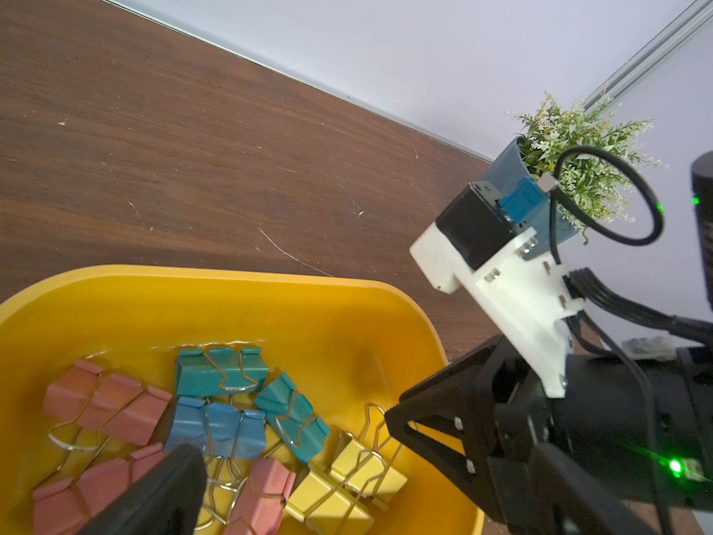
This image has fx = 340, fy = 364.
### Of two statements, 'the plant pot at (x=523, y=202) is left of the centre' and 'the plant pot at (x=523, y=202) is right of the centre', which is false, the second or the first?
the first

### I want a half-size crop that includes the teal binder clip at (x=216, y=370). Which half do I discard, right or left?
right

